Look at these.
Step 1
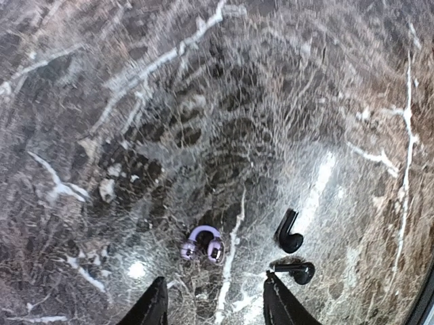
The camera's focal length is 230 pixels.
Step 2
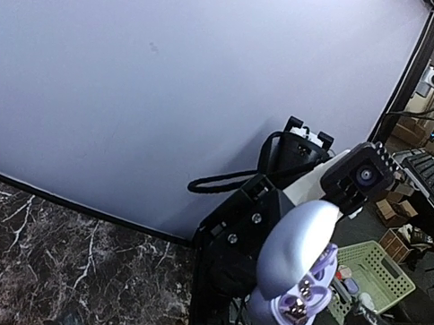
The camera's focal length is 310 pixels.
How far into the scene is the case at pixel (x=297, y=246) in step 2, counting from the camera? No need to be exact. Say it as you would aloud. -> Five inches.
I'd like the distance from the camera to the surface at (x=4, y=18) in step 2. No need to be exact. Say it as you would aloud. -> Twenty inches.
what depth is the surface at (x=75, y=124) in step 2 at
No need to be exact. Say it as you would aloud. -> Twenty-five inches.
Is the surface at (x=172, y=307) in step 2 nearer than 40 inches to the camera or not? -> Yes.
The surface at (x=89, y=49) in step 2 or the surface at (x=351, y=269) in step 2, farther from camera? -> The surface at (x=351, y=269) in step 2.
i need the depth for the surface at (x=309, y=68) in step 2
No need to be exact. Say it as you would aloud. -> Twenty-three inches.
